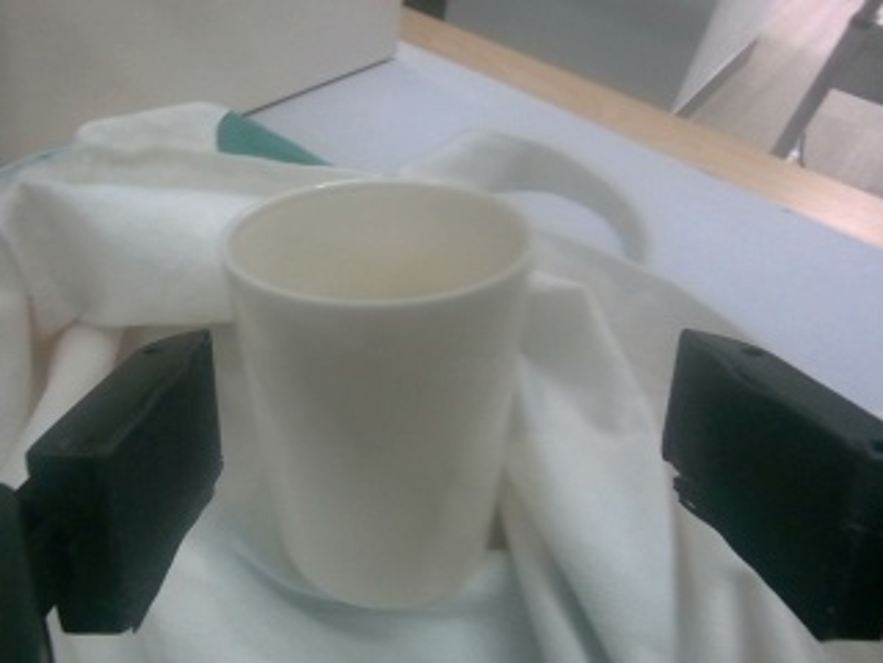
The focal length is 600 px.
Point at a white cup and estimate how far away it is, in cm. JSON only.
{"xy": [379, 266], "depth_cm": 16.3}
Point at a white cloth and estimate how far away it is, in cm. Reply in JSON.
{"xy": [53, 269], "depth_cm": 18.9}
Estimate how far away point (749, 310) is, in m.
0.285
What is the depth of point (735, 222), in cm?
33.1
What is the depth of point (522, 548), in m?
0.166
